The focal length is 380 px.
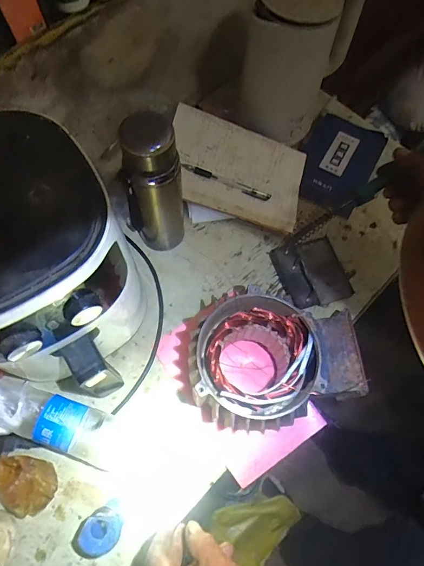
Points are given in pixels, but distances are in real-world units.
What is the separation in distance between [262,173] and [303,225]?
150 mm

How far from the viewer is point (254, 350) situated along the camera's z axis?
22.80 inches

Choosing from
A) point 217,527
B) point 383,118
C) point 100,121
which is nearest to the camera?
point 100,121

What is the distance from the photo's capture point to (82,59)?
1.703 ft

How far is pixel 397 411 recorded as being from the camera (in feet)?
3.878

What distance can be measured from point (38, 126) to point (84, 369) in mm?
261

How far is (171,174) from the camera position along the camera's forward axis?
0.502m

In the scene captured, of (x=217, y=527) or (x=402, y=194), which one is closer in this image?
(x=402, y=194)

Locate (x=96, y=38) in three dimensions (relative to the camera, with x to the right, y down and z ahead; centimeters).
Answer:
(-15.5, -32.8, 51.2)

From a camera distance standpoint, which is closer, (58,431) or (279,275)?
(58,431)

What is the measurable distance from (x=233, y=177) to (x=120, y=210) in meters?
0.200

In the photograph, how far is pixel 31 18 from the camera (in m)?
0.445

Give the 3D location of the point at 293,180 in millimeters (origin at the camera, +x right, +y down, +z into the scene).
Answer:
(147, -184, 685)

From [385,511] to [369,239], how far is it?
883 millimetres

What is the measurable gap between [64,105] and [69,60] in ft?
0.200

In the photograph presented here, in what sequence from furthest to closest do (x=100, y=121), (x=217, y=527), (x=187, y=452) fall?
(x=217, y=527), (x=100, y=121), (x=187, y=452)

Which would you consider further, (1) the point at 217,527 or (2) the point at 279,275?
(1) the point at 217,527

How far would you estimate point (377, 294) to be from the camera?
0.620 metres

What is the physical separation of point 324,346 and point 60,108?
485 mm

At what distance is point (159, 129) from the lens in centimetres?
44.2

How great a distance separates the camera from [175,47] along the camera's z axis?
628 mm

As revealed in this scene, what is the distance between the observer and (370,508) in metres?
1.104

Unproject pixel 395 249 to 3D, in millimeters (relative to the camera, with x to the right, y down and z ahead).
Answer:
(310, -57, 645)
